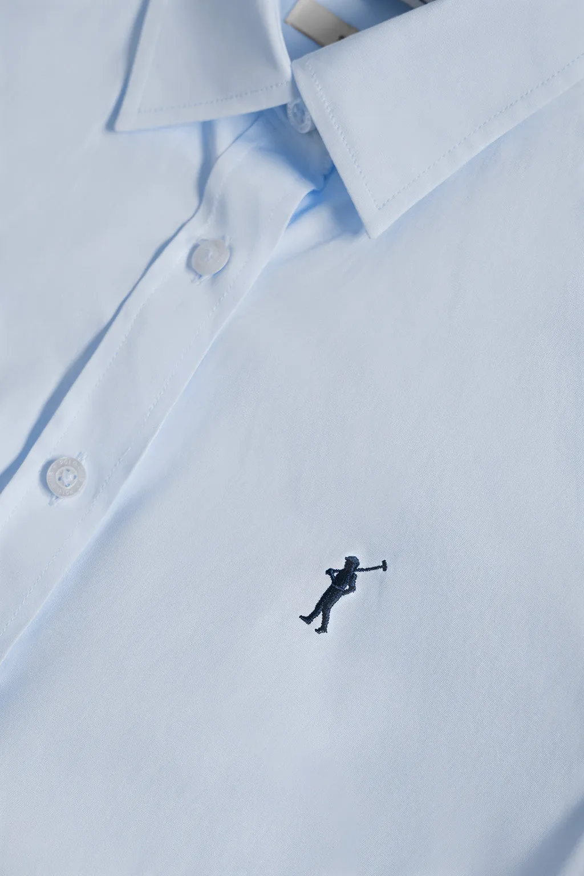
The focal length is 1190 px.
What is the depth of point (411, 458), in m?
0.32
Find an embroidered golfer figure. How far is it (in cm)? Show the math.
Location: (338, 589)
Edge pixels: (309, 623), (384, 560)
Apparent size = sqrt((384 - 309)**2 + (623 - 560)**2) = 98 px
Physical size ~ 2.6 cm
Distance = focal length * physical size / apparent size = 1190 * 2.6 / 98 = 31.6 cm
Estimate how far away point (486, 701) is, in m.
0.32
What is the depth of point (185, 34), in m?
0.34
